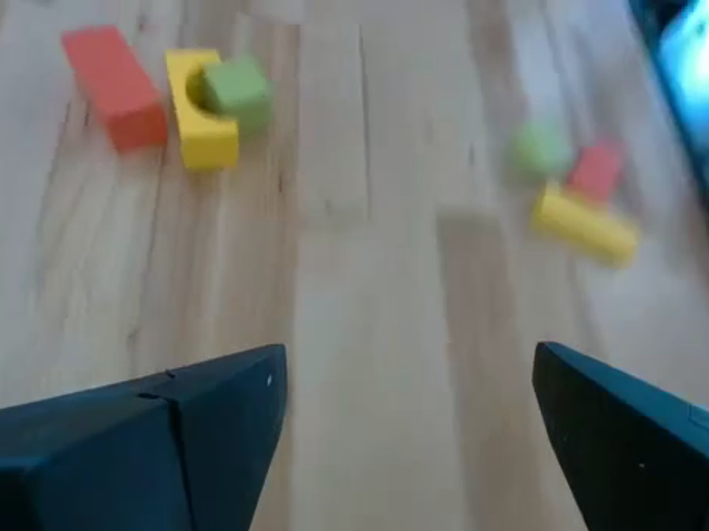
If you flipped this picture across its vertical axis, on which side of the yellow block at (602,234) would the red block at (115,84) be: left or right? Format: JSON -> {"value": "right"}
If a conveyor moved the red block at (115,84) sideways until it reached the gripper, would it carry the red block at (115,84) right or left in the camera image? Format: JSON -> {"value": "right"}
If the yellow block at (602,234) tows the green block at (235,83) behind it, which way is the pair heading in the image, left or right? Format: JSON -> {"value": "right"}
If the green block at (235,83) were moved farther out on its current side of the gripper, which way would it go in the image, left or right? Format: JSON -> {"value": "left"}
